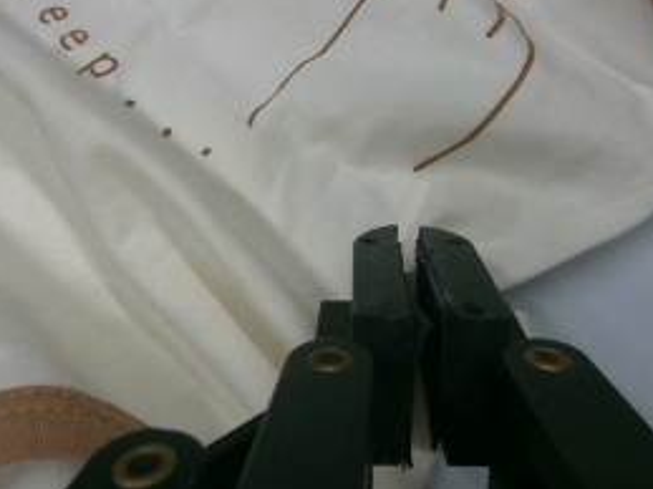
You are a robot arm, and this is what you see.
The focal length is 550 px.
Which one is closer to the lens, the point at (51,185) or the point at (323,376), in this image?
the point at (323,376)
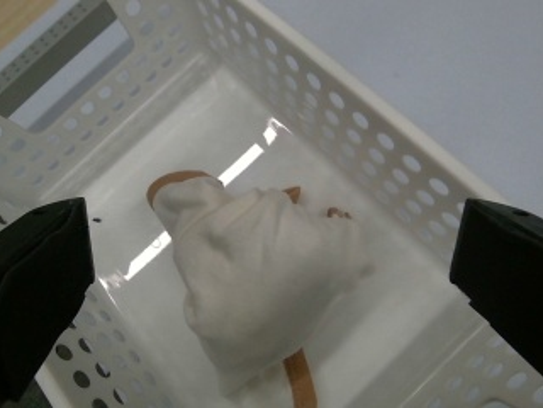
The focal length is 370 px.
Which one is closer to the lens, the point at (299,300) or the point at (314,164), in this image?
the point at (299,300)
